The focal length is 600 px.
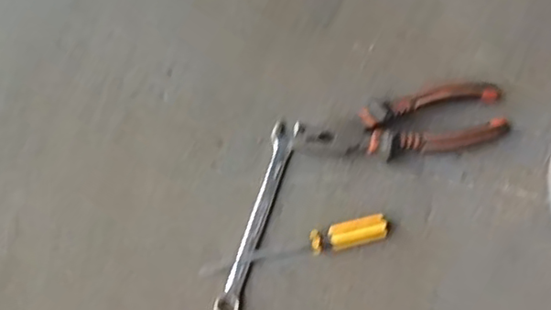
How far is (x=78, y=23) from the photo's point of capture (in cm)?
57.9

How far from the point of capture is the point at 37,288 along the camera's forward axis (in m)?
0.533

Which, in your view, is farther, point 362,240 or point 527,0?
point 527,0

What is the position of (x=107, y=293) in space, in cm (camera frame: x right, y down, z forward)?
(-14.9, 12.2, 53.3)

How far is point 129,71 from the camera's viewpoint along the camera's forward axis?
0.575 metres

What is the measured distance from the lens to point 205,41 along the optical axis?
58.6cm

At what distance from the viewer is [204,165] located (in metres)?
0.560

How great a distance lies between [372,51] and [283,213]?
179 mm

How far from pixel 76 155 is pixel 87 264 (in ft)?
0.334

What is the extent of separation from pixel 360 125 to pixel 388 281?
0.140 m

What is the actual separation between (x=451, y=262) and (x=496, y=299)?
0.050m

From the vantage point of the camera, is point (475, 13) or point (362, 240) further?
point (475, 13)

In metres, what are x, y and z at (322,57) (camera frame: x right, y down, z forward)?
(0.045, -0.095, 0.587)

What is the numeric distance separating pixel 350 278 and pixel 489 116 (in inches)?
7.94

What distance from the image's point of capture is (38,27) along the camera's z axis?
57.4 cm

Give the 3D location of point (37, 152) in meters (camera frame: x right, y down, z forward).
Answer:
(-0.222, -0.002, 0.558)

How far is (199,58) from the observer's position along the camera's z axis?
58.1cm

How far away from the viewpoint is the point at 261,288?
1.740ft

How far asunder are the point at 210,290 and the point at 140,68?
21.8cm

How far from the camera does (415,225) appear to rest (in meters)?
0.544
